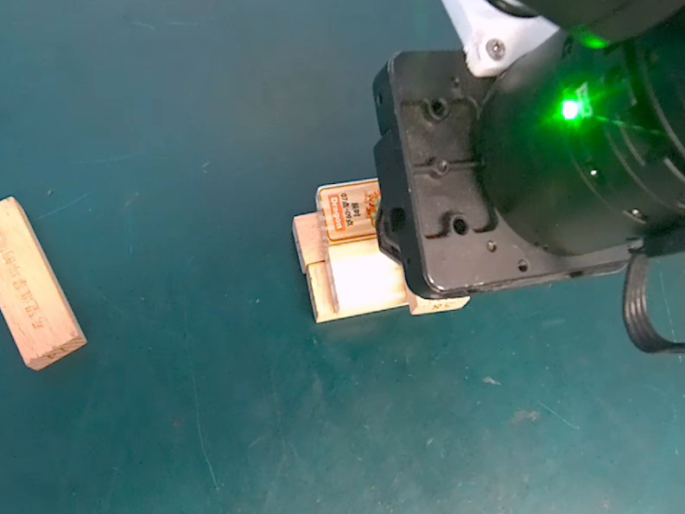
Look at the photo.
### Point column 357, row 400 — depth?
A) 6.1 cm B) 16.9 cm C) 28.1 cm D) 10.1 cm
C) 28.1 cm

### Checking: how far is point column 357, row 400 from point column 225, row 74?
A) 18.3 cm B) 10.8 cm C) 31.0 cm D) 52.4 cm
A) 18.3 cm

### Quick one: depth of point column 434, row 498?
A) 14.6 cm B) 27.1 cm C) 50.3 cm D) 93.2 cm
B) 27.1 cm

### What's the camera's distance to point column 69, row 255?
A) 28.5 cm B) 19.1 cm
A) 28.5 cm

